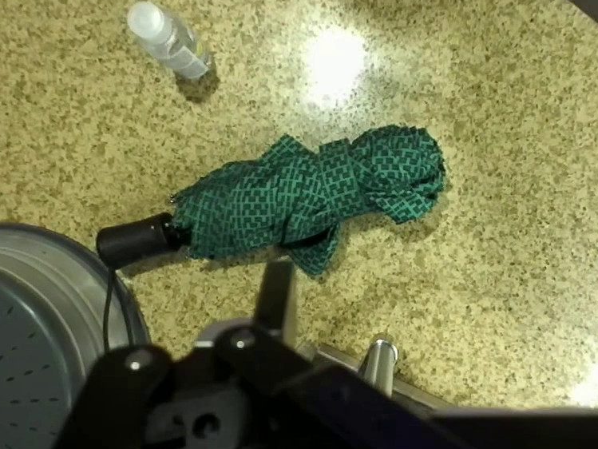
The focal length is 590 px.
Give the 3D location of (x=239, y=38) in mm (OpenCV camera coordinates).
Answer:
(-49, -155, 496)

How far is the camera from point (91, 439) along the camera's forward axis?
91 mm

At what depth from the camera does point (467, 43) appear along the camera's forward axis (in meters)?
0.46

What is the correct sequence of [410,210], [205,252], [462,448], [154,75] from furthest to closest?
[154,75] → [205,252] → [410,210] → [462,448]

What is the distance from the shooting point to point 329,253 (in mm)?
450

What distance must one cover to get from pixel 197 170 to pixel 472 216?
23.1 centimetres

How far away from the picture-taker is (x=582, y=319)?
44.6 centimetres

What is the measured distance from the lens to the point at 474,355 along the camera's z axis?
1.511 feet

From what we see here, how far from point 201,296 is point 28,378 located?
13.8 cm

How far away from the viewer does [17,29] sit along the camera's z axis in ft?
1.74

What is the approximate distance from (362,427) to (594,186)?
0.43 m

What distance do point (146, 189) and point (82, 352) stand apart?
14.2 cm

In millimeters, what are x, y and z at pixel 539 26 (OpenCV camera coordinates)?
(191, -157, 452)

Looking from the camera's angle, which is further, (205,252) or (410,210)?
(205,252)

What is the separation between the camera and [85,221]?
51.9cm

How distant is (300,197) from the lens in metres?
0.42

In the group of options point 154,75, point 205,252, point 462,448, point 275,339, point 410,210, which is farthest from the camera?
point 154,75

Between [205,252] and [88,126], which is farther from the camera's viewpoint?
[88,126]

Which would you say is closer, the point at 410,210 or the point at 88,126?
the point at 410,210

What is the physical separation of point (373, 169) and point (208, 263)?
17.1 centimetres

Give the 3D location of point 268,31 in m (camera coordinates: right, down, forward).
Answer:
(-0.024, -0.160, 0.491)

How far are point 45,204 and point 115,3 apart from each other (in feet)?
0.60

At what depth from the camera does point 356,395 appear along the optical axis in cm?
9.2
